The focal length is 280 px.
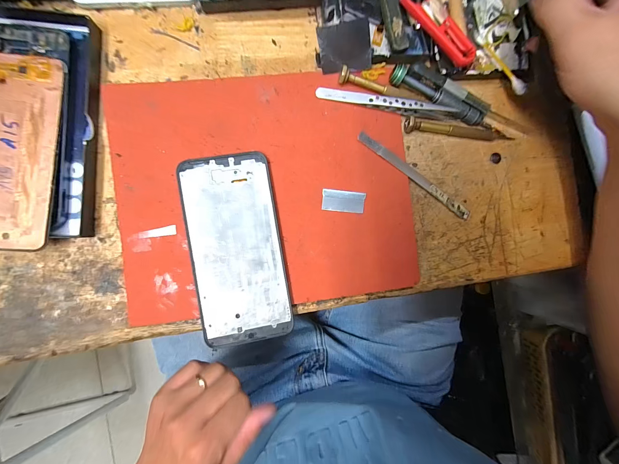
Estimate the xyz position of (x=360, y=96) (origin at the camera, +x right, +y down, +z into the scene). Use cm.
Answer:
(4.6, -12.1, 24.8)

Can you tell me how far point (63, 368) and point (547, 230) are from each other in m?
1.212

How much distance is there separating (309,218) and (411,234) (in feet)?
0.312

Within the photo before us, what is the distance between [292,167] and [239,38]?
12.4 cm

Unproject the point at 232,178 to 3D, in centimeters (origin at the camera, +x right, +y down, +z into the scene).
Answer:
(-6.6, -4.6, 23.8)

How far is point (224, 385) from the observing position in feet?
0.851

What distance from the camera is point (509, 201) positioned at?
0.893 feet

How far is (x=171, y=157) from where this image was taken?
0.780 ft

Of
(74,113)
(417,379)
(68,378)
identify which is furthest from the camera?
(68,378)

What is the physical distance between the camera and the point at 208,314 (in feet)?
0.764

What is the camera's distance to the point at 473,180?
0.885 feet

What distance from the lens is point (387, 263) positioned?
0.256 metres

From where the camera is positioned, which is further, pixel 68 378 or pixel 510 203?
pixel 68 378

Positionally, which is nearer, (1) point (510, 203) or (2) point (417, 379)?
(1) point (510, 203)

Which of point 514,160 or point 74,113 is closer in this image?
point 74,113

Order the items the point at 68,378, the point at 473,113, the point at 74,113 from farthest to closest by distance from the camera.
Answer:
1. the point at 68,378
2. the point at 473,113
3. the point at 74,113

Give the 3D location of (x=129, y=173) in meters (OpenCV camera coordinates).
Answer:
(-0.151, -0.049, 0.234)

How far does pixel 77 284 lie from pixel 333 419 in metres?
0.281

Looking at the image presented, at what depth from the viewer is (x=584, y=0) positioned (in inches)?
6.71

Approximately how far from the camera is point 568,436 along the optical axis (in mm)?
385

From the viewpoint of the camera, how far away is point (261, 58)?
0.250 metres

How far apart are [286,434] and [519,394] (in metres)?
0.411

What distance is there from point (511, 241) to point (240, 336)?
270 mm
